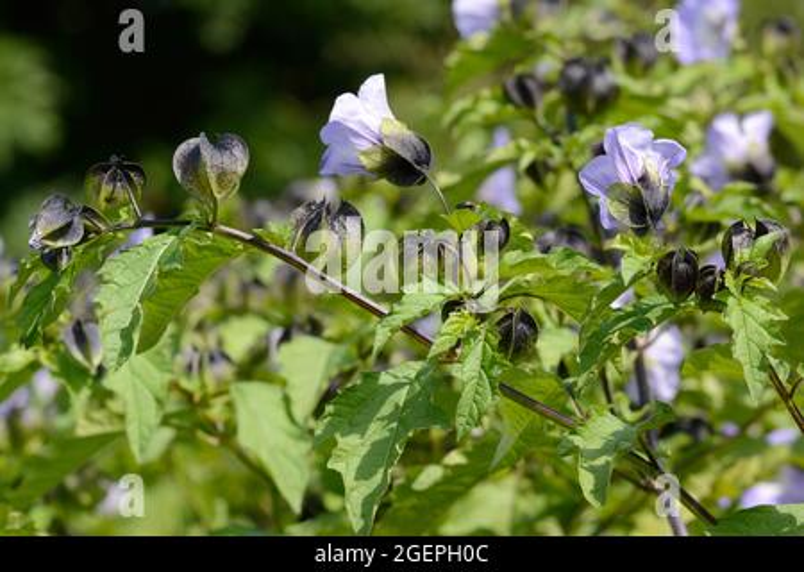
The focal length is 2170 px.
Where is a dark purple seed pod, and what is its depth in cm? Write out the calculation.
Position in the image: (678, 274)
Edge pixels: (678, 301), (679, 249)
Span in pixels = √((679 − 678)² + (301 − 249)²) = 52 px
Real span ≈ 1.7 cm
Depth = focal length × real span ÷ span in pixels = 2170 × 1.7 ÷ 52 = 70.9 cm
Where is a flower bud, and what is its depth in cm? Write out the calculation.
Position in the image: (211, 165)
Edge pixels: (175, 174), (247, 158)
Span in pixels = √((247 − 175)² + (174 − 158)²) = 74 px
Real span ≈ 2.5 cm
Depth = focal length × real span ÷ span in pixels = 2170 × 2.5 ÷ 74 = 73.3 cm
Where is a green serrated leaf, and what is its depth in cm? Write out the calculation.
Position in the image: (376, 433)
Edge pixels: (349, 517), (411, 361)
Span in pixels = √((411 − 349)² + (517 − 361)²) = 168 px
Real span ≈ 5.6 cm
Depth = focal length × real span ÷ span in pixels = 2170 × 5.6 ÷ 168 = 72.3 cm
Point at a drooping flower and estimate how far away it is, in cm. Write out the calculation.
Position in the image: (372, 140)
Edge pixels: (333, 108), (426, 179)
Span in pixels = √((426 − 333)² + (179 − 108)²) = 117 px
Real span ≈ 4.2 cm
Depth = focal length × real span ÷ span in pixels = 2170 × 4.2 ÷ 117 = 77.9 cm
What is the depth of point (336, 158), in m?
0.778
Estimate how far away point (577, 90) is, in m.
0.943
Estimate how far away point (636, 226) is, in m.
0.739
